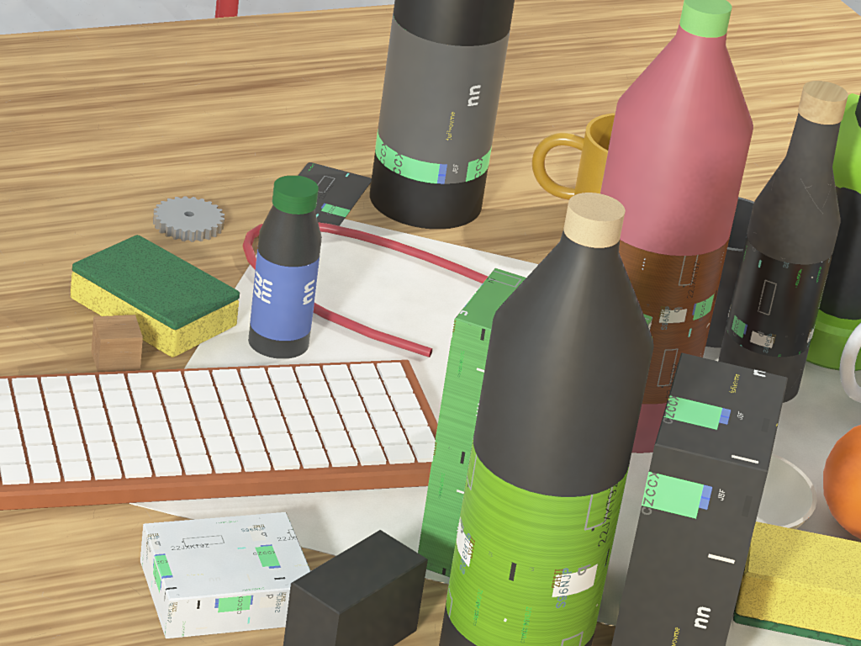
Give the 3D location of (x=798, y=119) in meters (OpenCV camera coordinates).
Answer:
(0.245, -0.135, 1.638)

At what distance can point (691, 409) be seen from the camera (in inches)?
55.48

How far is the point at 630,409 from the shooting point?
4.337 ft

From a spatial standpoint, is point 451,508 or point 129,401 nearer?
point 451,508

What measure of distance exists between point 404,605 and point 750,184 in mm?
687

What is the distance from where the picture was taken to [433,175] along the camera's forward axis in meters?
1.851

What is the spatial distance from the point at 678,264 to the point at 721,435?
21.1 cm

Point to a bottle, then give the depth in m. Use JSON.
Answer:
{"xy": [286, 271], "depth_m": 1.659}

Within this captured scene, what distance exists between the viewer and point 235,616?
4.714ft

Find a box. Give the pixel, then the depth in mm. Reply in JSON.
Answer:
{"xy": [221, 573], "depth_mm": 1442}

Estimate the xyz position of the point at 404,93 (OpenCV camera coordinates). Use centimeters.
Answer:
(-2.0, -17.0, 182.7)

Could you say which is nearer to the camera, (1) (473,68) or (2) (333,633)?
(2) (333,633)

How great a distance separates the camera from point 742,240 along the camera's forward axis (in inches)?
70.84

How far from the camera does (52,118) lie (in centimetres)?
194.9

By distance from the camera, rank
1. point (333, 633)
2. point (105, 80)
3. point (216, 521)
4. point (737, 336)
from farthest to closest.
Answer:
point (105, 80) > point (737, 336) > point (216, 521) > point (333, 633)

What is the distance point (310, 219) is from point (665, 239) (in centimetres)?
24.6

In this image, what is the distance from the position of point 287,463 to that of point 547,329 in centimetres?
32.1

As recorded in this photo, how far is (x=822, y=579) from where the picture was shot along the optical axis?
149.4 cm

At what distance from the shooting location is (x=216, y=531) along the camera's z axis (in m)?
1.475
